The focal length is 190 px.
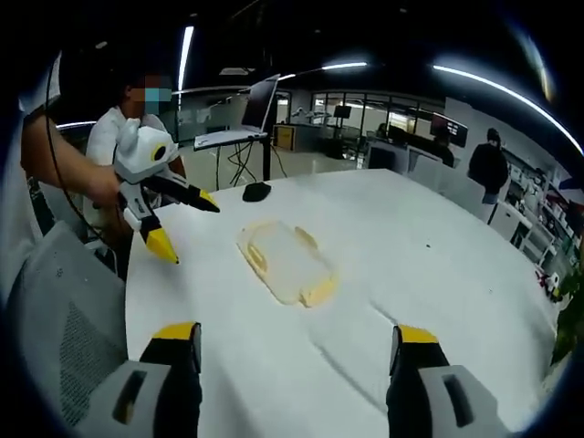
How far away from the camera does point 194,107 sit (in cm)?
378.5

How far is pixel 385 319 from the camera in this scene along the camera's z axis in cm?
22.6

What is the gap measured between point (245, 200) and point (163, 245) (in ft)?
1.045

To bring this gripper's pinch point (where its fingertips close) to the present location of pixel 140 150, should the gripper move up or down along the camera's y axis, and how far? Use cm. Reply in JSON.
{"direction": "up", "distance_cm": 16.1}

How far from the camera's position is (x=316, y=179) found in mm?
673

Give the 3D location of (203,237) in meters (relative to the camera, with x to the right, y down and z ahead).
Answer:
(-0.181, 0.007, 0.356)

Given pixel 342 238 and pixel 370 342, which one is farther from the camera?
pixel 342 238

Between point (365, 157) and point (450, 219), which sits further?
point (365, 157)

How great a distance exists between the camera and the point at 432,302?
0.243 metres

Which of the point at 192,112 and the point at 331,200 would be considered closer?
the point at 331,200

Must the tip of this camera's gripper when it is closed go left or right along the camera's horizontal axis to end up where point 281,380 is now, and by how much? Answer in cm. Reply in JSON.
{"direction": "left", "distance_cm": 2.4}

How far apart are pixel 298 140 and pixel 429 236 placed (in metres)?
4.359

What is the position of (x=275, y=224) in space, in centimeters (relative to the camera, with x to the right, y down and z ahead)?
(-3.9, -2.2, 40.7)

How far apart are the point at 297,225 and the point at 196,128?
5.289 m

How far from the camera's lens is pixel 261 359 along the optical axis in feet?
0.589

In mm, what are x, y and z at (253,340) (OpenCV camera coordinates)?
(-48, 126, 199)

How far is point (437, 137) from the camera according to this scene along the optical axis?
5.103 feet

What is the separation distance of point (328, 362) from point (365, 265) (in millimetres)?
184

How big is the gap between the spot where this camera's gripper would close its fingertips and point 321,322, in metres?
0.116

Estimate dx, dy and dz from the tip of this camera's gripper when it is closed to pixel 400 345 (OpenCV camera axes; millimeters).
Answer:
(42, 1, -53)

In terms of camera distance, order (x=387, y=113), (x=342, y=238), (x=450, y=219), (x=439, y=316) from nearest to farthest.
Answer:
(x=439, y=316), (x=342, y=238), (x=450, y=219), (x=387, y=113)

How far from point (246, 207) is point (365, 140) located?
4487 mm

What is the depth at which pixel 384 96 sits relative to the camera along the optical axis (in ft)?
11.361

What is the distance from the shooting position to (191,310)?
22.1 cm

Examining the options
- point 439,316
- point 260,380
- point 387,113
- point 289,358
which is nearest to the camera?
point 260,380

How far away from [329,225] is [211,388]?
371 millimetres

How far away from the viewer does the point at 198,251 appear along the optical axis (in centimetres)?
32.2
